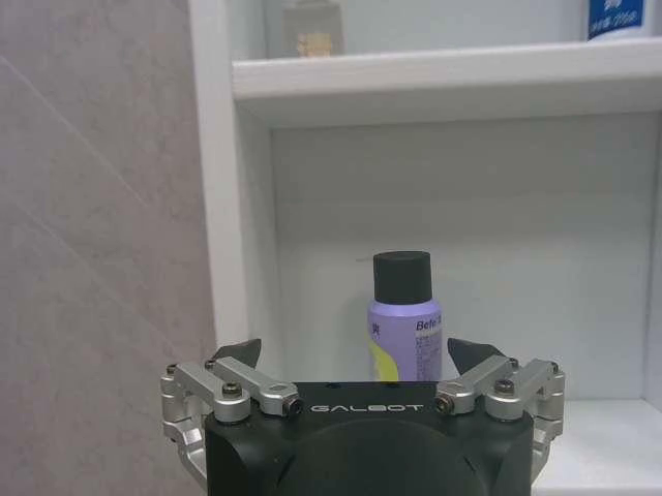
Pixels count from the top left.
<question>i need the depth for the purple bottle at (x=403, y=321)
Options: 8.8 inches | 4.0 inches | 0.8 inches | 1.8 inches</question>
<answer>8.8 inches</answer>
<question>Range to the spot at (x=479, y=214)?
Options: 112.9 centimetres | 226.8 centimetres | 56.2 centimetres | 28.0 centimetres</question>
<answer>28.0 centimetres</answer>
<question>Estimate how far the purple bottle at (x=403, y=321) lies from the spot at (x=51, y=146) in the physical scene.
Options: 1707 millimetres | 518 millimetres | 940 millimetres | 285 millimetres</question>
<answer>285 millimetres</answer>
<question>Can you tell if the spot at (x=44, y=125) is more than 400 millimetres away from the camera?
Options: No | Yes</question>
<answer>No</answer>
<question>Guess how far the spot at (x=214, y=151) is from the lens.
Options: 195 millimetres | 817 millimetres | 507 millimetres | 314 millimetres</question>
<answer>195 millimetres</answer>
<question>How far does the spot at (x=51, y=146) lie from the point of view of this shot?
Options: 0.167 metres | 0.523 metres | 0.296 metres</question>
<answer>0.296 metres</answer>
